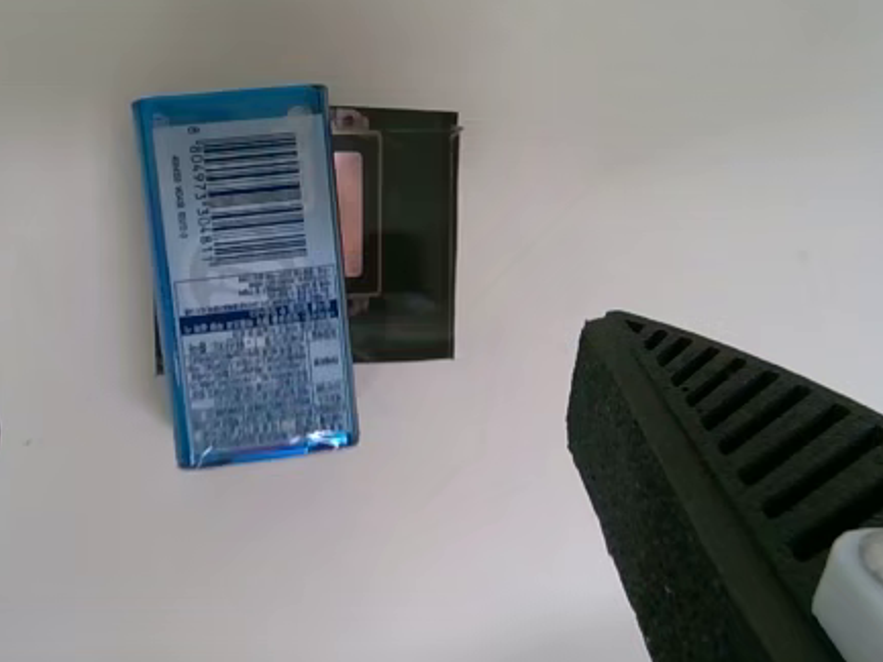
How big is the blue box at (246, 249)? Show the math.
Physical size ≈ 7.5 cm
Edges: (228, 92), (271, 458)
Apparent size = √((271 - 228)² + (458 - 92)²) = 369 px
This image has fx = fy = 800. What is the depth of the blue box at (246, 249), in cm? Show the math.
Depth = focal length × physical size / apparent size = 800 × 7.5 / 369 = 16.3 cm
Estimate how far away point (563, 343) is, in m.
0.198
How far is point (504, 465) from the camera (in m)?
0.199
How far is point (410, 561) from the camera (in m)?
0.198
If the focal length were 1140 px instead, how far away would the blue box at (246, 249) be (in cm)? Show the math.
Depth = focal length × physical size / apparent size = 1140 × 7.5 / 369 = 23.2 cm
